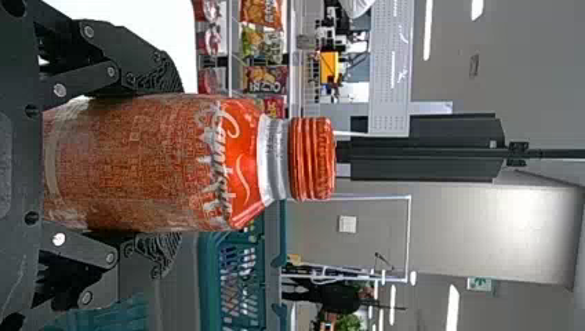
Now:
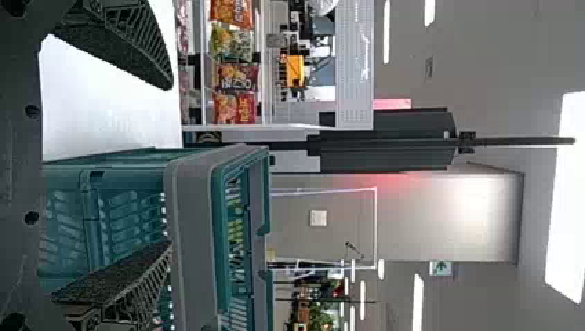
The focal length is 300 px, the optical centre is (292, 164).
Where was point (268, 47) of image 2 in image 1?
[298, 48]
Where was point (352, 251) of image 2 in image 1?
[382, 262]
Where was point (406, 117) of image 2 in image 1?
[447, 124]
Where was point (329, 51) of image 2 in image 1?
[365, 47]
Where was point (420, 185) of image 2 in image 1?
[459, 195]
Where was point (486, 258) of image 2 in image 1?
[533, 279]
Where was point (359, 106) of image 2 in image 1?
[394, 112]
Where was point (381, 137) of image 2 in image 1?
[418, 145]
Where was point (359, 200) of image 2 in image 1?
[392, 209]
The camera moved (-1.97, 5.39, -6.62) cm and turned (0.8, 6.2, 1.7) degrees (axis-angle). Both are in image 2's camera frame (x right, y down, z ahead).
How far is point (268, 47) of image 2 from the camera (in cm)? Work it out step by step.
Match in image 1: (298, 48)
Lens distortion: small
Without the rotation = (298, 48) rotated by (-0.8, -6.2, -1.7) degrees = (262, 53)
Shift in x = 262 - 268 = -6 px, too small to triangulate
Depth by eye ~ 147.0 cm
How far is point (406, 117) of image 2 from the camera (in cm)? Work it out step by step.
Match in image 1: (447, 124)
Lens distortion: small
Without the rotation = (447, 124) rotated by (-0.8, -6.2, -1.7) degrees = (407, 126)
Shift in y = 126 - 117 = 9 px, too small to triangulate
Depth by eye ~ 160.7 cm
